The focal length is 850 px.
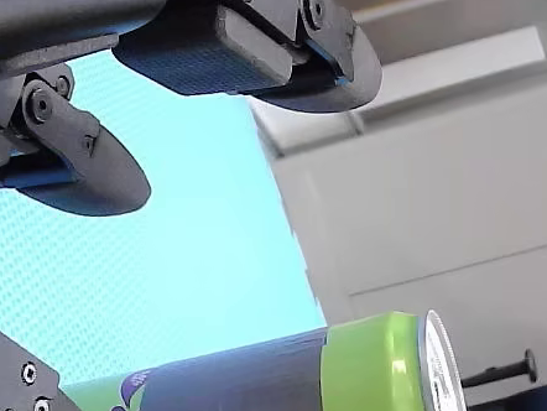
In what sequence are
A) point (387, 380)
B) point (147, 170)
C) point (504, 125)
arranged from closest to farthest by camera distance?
point (387, 380) → point (147, 170) → point (504, 125)

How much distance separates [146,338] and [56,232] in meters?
0.074

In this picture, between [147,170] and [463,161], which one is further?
[463,161]

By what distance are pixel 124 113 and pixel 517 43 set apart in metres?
2.314

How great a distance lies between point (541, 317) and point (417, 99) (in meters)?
0.792

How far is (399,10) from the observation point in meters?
2.548

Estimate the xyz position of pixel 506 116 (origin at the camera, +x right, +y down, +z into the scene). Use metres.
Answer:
(0.700, -0.272, 2.422)

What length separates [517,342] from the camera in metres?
2.545

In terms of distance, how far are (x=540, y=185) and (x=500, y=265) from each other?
11.06 inches

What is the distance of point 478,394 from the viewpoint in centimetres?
262.7

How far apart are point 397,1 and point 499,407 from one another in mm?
1343

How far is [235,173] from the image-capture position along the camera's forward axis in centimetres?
56.5

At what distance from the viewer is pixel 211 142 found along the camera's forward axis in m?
0.536

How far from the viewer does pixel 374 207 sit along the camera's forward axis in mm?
2569

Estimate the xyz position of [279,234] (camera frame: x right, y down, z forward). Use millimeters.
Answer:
(4, 21, 618)

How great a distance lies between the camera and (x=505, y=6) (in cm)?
247.8

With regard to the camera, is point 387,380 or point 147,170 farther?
point 147,170

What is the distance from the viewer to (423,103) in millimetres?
2615

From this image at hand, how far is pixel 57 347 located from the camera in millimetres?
299

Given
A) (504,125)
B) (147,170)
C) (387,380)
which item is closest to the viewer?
(387,380)

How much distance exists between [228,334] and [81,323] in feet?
0.511

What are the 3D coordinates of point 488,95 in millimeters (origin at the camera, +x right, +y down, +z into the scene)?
(659, -342, 2482)
